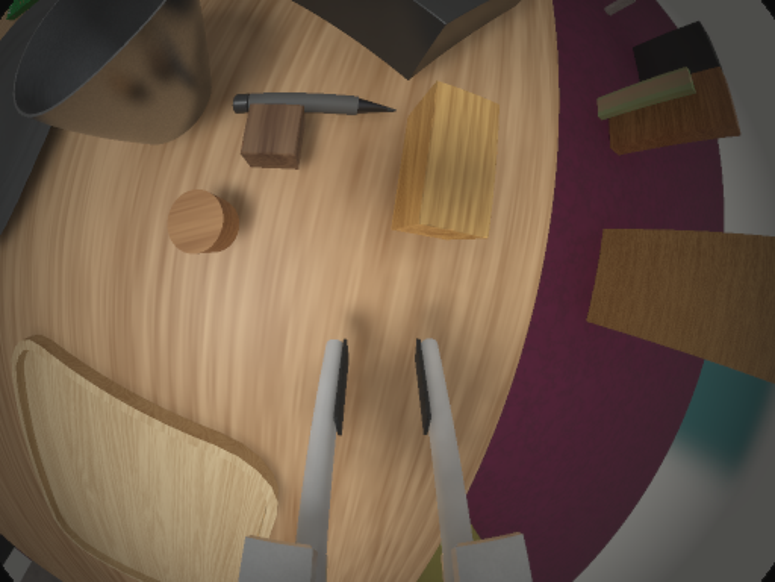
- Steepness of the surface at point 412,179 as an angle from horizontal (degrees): 90
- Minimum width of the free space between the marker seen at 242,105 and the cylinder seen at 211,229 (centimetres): 4.7
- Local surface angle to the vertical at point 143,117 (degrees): 9
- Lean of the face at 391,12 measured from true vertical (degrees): 0
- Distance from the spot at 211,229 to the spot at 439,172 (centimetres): 10.0
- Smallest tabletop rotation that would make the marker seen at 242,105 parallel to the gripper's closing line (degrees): 2
